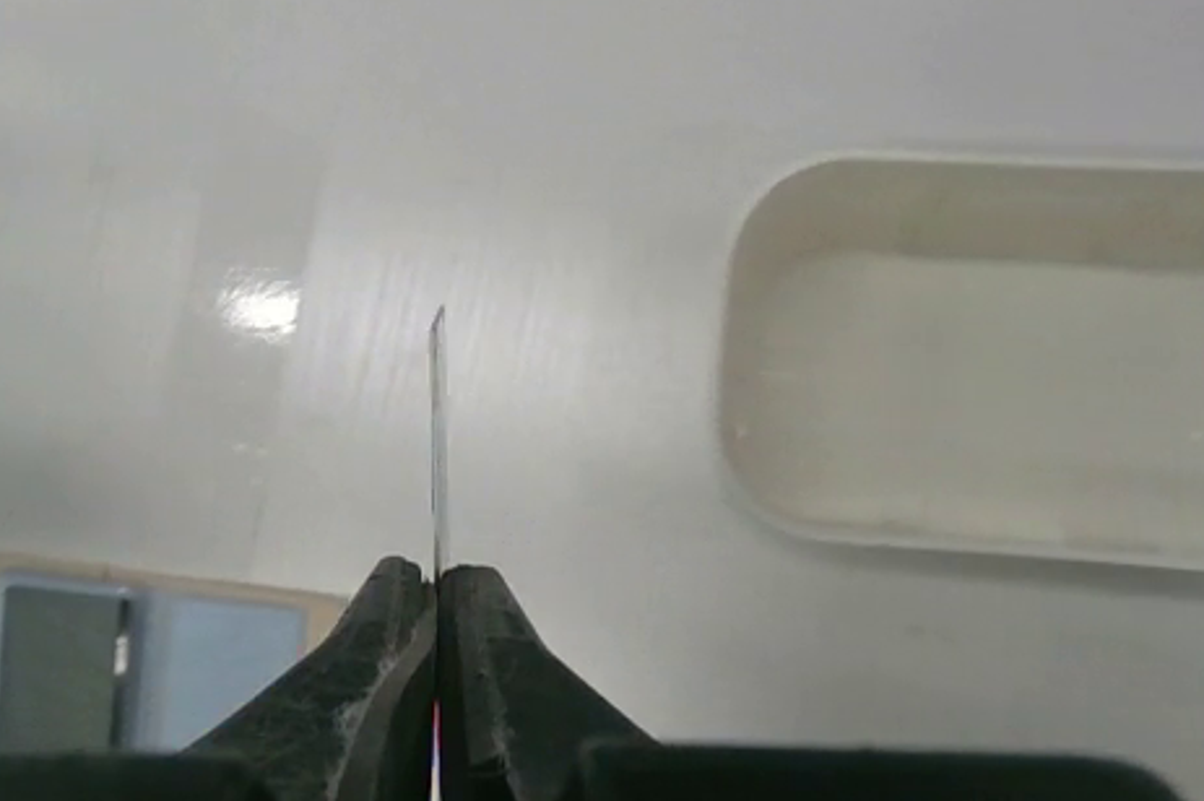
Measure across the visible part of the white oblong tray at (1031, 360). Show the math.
True size ≈ 12.0 cm
Edges: (1004, 552), (1017, 164)
Apparent size = √((1017 − 1004)² + (552 − 164)²) = 388 px
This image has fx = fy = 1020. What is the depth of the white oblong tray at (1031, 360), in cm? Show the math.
Distance from the camera = focal length × true size ÷ apparent size = 1020 × 12.0 ÷ 388 = 31.5 cm
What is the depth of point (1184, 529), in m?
0.310
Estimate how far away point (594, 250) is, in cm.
35.7
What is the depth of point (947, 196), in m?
0.296
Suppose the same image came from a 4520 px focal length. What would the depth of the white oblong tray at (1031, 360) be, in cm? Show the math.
Distance from the camera = focal length × true size ÷ apparent size = 4520 × 12.0 ÷ 388 = 139.8 cm
